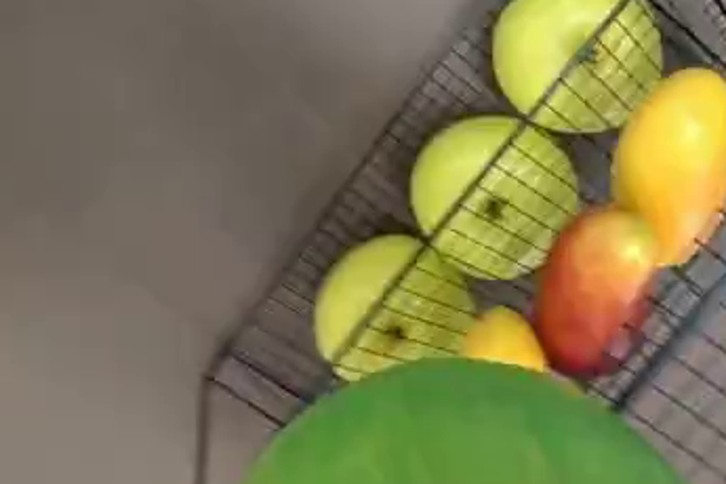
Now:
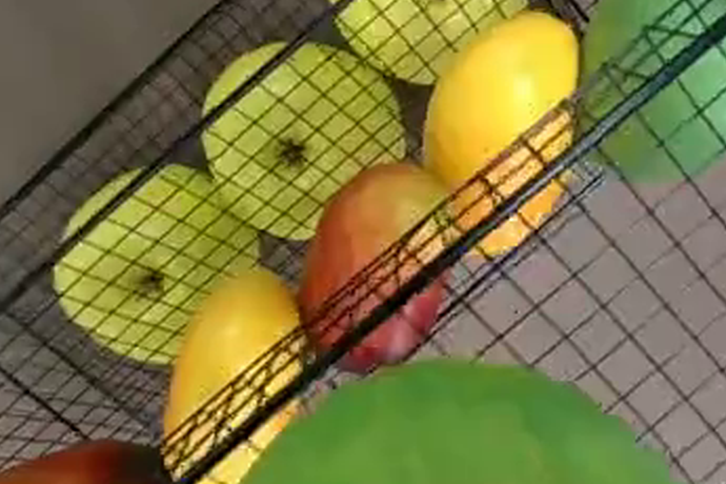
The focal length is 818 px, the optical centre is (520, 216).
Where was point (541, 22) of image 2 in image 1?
[697, 77]
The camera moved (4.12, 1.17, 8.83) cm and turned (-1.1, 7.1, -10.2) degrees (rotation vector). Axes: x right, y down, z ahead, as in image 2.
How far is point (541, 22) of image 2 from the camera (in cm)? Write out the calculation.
Same point in image 1: (697, 77)
Lens distortion: small
Without the rotation = (697, 77) rotated by (1.1, -7.1, 10.2) degrees = (617, 88)
Shift in x = 617 − 541 = 76 px
Pixels from centre = 617 − 520 = 97 px
Depth = (focal length × move right − pixels from centre × move ahead) / shift = (818 × 4.12 − 97 × 8.83) / 76 = (3370.16 − 856.51) / 76 = 2513.65 / 76 = 33.1 cm
